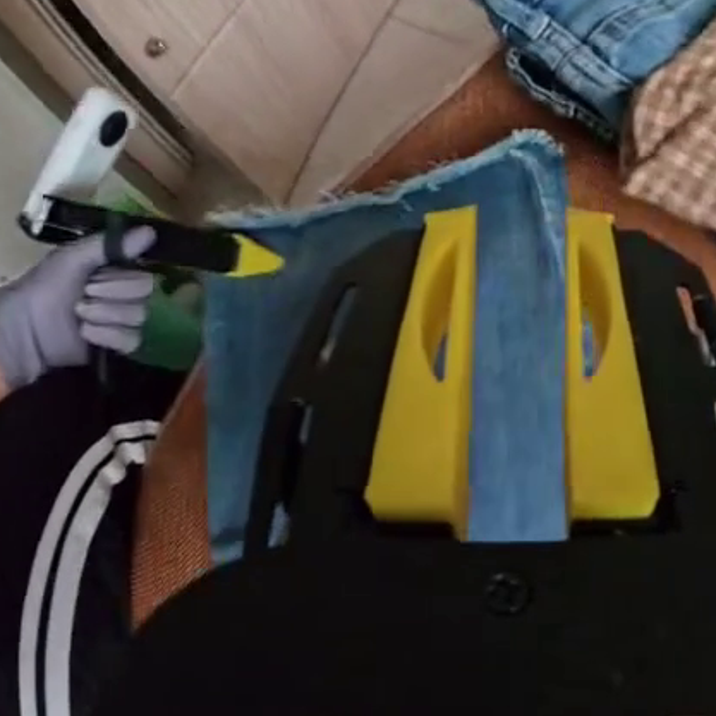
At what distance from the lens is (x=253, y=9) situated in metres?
0.89

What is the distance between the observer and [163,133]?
1259mm

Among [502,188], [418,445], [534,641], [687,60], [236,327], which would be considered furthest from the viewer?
[236,327]

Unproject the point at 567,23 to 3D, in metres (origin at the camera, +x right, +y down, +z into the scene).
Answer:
(0.102, -0.177, 0.198)

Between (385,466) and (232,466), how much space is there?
27.6cm

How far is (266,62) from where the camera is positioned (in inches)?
38.41

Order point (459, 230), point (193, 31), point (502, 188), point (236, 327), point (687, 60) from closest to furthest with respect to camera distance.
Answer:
point (459, 230) < point (687, 60) < point (502, 188) < point (236, 327) < point (193, 31)

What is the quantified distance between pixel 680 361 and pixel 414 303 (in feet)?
0.17

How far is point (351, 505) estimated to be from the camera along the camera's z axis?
0.07 m

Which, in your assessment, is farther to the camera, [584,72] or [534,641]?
[584,72]

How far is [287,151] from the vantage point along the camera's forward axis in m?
1.10

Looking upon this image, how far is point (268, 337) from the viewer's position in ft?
1.12

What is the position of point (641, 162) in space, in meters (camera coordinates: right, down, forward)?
(0.125, -0.086, 0.178)

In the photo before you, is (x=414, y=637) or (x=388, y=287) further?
(x=388, y=287)

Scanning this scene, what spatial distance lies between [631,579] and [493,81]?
344 mm

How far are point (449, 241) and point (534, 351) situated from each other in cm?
15.4

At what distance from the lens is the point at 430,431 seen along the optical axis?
0.08 metres

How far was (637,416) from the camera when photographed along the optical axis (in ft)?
0.22

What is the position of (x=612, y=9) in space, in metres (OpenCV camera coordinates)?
(0.126, -0.185, 0.186)

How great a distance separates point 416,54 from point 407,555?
1.30 m

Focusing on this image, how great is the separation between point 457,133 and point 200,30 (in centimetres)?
81.2

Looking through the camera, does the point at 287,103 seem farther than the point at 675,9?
Yes

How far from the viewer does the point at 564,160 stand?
0.25 metres
